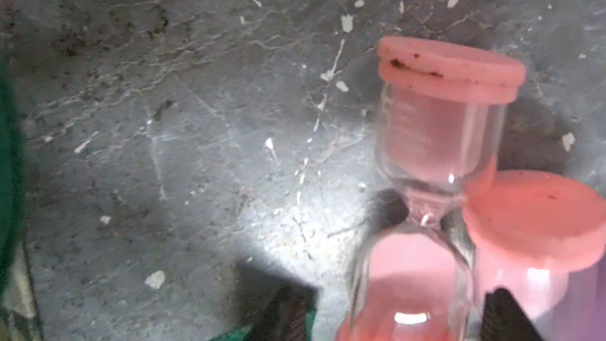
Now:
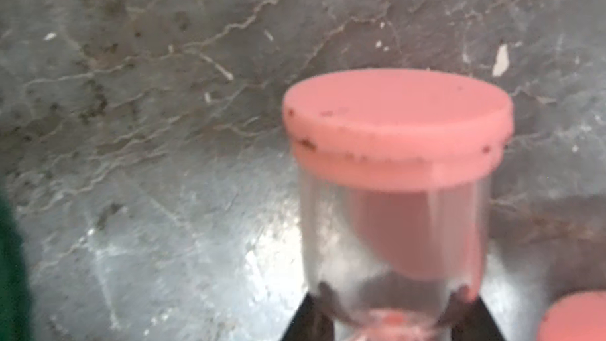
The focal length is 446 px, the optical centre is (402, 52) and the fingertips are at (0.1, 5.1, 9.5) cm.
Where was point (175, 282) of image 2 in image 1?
[211, 162]
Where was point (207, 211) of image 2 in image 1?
[238, 106]
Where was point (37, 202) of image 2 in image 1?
[110, 98]
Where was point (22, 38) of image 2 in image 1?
out of view
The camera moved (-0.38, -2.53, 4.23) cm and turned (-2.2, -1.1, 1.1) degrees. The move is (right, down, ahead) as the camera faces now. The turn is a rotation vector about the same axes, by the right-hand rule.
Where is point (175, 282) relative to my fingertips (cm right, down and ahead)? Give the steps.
Same point in image 1: (211, 162)
Lens distortion: small
With the camera's turn undone = (211, 162) rotated by (2.2, 1.1, -1.1) degrees = (225, 147)
Disparity in y = 147 − 282 = -135 px
Pixels from centre = 147 − 52 = 95 px
Depth = (focal length × move down − pixels from centre × move ahead) / disparity = (446 × (-2.53) − 95 × 4.23) / (-135) = (-1128.38 − 401.85) / (-135) = -1530.23 / (-135) = 11.3 cm
Right of the camera ≈ -5.8 cm
Down from the camera ≈ 5.4 cm
From the fingertips = (right, down, depth) − fingertips = (-5.8, 5.4, 11.3) − (0.1, 5.1, 9.5) = (-5.9, 0.3, 1.8) cm
Would the fingertips close on that exact spot? no
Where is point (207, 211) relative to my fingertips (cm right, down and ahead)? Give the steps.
Same point in image 1: (238, 106)
Lens distortion: small
With the camera's turn undone = (238, 106) rotated by (2.2, 1.1, -1.1) degrees = (249, 91)
Disparity in y = 91 − 211 = -120 px
Pixels from centre = 91 − 52 = 39 px
Depth = (focal length × move down − pixels from centre × move ahead) / disparity = (446 × (-2.53) − 39 × 4.23) / (-120) = (-1128.38 − 164.97) / (-120) = -1293.35 / (-120) = 10.8 cm
Right of the camera ≈ -4.7 cm
Down from the camera ≈ 3.6 cm
From the fingertips = (right, down, depth) − fingertips = (-4.7, 3.6, 10.8) − (0.1, 5.1, 9.5) = (-4.8, -1.5, 1.3) cm
Would the fingertips close on that exact spot? no
